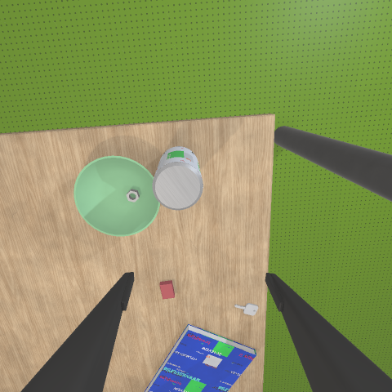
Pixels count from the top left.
How much approach distance remains between the fingertips and the bowl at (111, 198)? Approximately 31.7 cm
if the hand moves 40 cm straight ahead, does it still fall short of the can No
The nut: left or right of the hand? Left
How far off is the block from the fingertips in each gripper direction? 4.2 cm left / 26.2 cm down / 30.8 cm forward
If the hand keeps moving straight where it points, how far until the fingertips are level with the nut? Approximately 31.1 cm
Measure the sideways offset of the can from the jaws. 1.6 cm left
How far left/right must the TCP travel to sit in line with the bowl? 13.7 cm left
